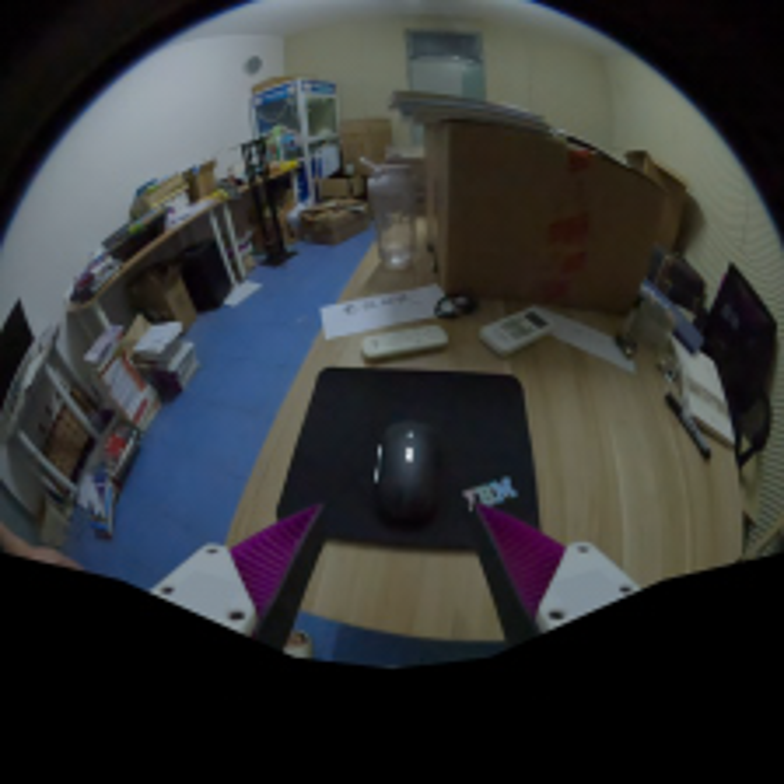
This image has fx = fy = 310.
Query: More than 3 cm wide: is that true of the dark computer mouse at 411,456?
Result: Yes
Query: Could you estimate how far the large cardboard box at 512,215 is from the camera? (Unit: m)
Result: 0.37 m
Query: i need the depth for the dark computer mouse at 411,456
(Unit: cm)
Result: 27 cm
